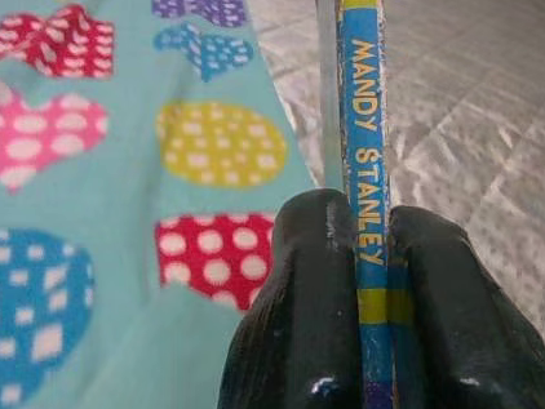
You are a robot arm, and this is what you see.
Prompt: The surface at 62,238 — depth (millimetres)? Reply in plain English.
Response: 391 millimeters, roughly.

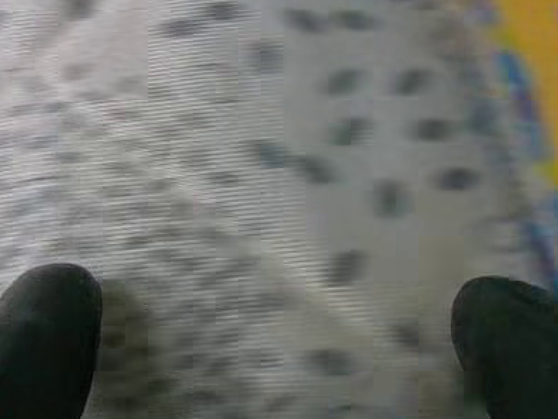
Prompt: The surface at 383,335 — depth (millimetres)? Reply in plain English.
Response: 107 millimeters, roughly.

